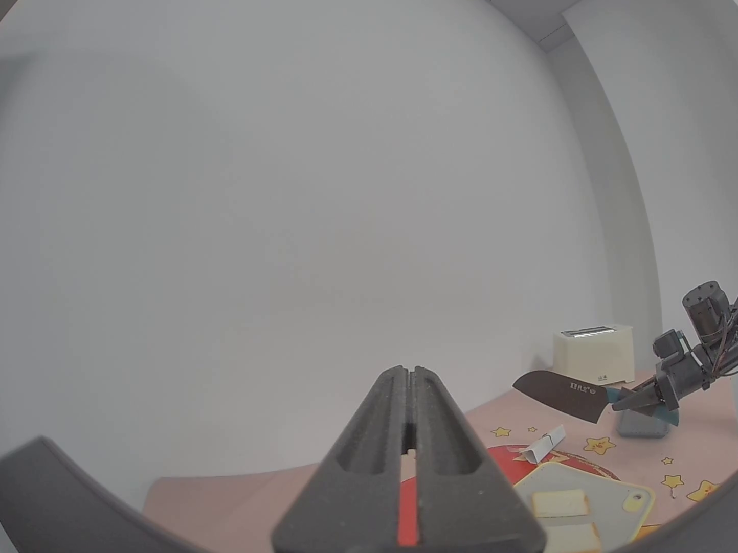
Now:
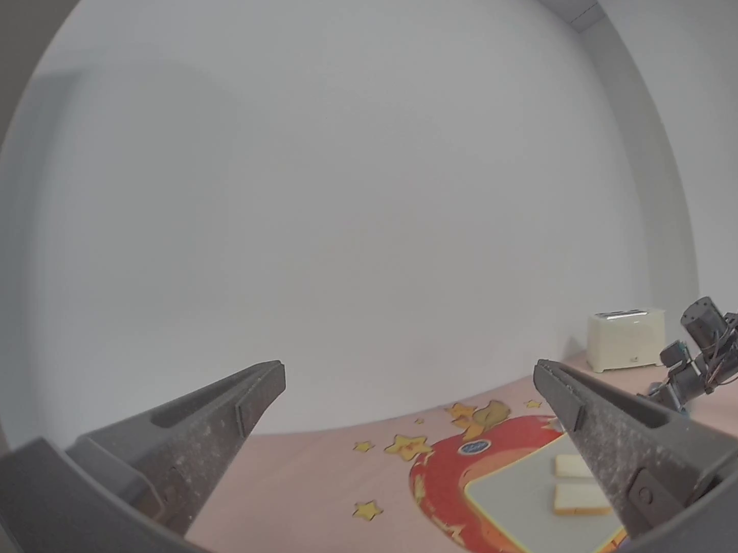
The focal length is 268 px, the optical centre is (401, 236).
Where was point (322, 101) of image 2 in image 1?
[276, 100]
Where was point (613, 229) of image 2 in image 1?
[576, 245]
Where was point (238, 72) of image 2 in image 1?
[187, 63]
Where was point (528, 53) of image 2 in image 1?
[496, 68]
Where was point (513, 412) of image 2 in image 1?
[484, 442]
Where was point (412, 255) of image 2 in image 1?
[369, 273]
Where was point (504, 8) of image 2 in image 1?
[474, 23]
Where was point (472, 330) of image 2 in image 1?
[434, 354]
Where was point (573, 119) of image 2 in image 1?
[538, 135]
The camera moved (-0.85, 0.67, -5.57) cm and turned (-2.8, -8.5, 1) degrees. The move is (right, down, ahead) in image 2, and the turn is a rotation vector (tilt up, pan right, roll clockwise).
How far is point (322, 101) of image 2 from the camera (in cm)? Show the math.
Same point in image 1: (276, 100)
Lens distortion: too large to triangulate
Estimated depth ≈ 57.5 cm
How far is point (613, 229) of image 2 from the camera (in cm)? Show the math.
Same point in image 1: (576, 245)
Lens distortion: too large to triangulate
Estimated depth ≈ 109.3 cm
